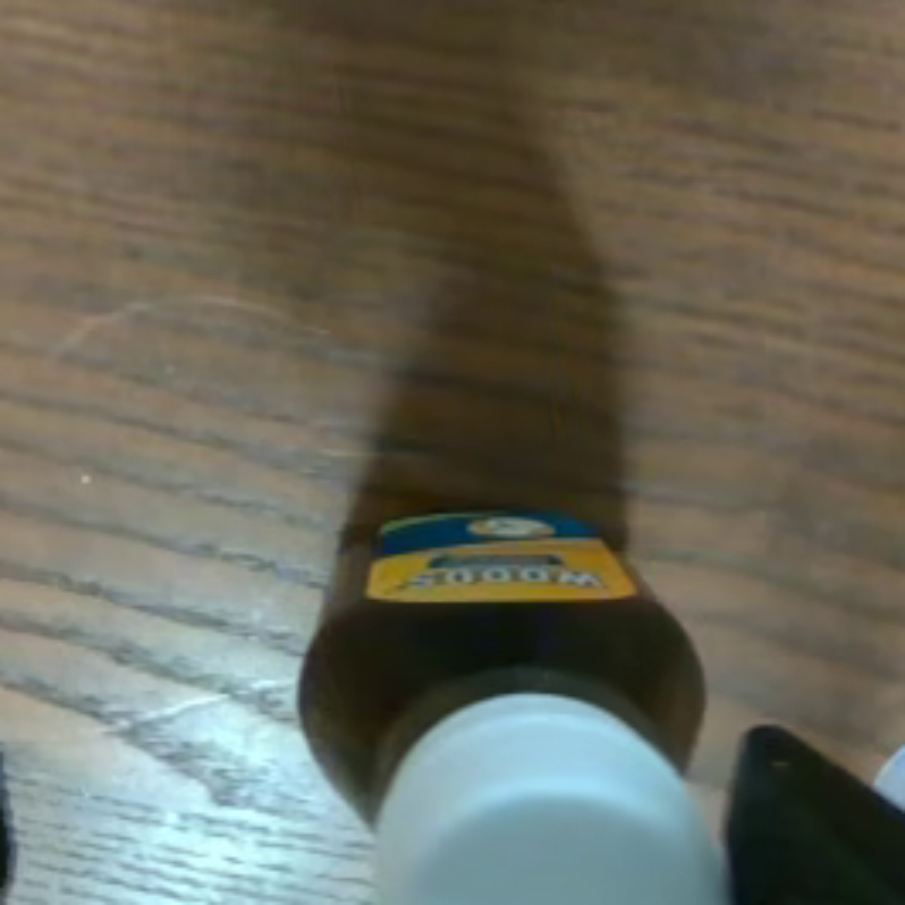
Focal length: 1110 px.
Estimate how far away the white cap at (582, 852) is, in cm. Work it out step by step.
Real span ≈ 2.7 cm
Endpoints: (379, 852), (716, 852)
Span in pixels = 716 − 379 = 337 px
Depth = focal length × real span / span in pixels = 1110 × 2.7 / 337 = 8.9 cm
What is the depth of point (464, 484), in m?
0.198
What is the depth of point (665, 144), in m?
0.192
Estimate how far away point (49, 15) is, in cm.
19.5
